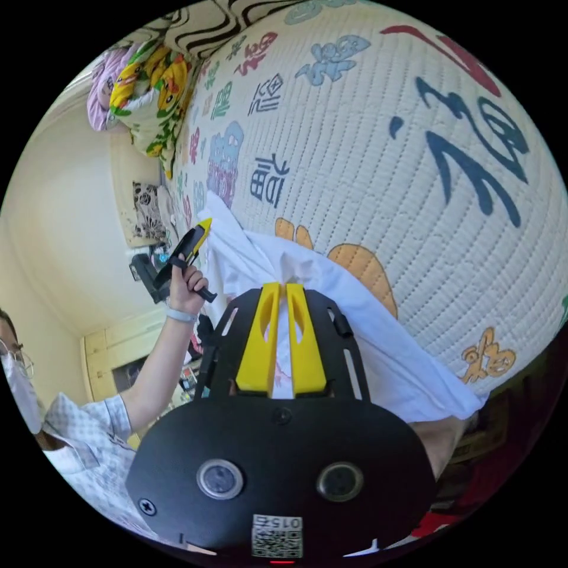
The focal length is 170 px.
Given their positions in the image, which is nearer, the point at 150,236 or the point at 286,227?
the point at 286,227

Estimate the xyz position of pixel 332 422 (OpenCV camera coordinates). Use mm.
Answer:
(16, 43, 42)

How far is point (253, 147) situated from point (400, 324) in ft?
0.791

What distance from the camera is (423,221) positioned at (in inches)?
2.89

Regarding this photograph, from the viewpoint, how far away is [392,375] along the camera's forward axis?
0.369 feet

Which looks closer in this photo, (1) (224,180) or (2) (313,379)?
(2) (313,379)

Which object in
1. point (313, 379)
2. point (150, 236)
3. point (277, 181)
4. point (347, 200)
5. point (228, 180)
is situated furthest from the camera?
point (150, 236)

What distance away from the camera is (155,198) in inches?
43.58

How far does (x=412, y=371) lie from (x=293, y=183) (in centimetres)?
19.4

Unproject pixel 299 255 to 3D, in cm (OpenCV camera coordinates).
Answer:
(1.6, -3.1, 15.6)

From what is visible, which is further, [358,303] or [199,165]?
[199,165]

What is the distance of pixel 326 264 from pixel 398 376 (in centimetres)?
11.4

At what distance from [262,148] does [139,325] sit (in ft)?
10.031

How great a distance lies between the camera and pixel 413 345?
0.096 metres

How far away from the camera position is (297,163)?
130 millimetres

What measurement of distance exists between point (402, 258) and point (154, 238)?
1910 millimetres

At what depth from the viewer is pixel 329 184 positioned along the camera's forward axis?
0.115m

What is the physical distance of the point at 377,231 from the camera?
0.099 m

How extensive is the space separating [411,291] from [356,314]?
1.80 inches

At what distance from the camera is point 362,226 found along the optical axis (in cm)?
10.6

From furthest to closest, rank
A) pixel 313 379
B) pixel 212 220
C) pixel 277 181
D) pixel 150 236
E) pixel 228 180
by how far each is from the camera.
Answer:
1. pixel 150 236
2. pixel 212 220
3. pixel 228 180
4. pixel 277 181
5. pixel 313 379

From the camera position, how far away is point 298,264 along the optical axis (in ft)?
0.521

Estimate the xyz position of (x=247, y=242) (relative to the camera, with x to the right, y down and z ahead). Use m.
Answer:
(-0.048, -0.063, 0.220)
